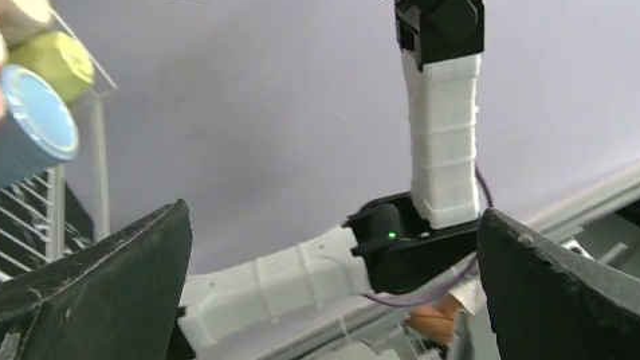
Input: From the camera's view, which way would the blue cup at (x=34, y=139) have to be slid to move it away from the gripper, left or right?
Output: left
Input: Suppose the planner flips the frame vertically. Which side, left or right, holds the blue cup at (x=34, y=139)?
Output: left
